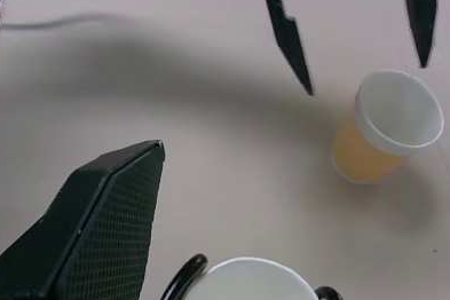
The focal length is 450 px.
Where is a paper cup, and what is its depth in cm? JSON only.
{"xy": [397, 119], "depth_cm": 36.3}
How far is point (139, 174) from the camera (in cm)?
8.7
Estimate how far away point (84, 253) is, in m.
0.064
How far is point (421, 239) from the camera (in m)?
0.379
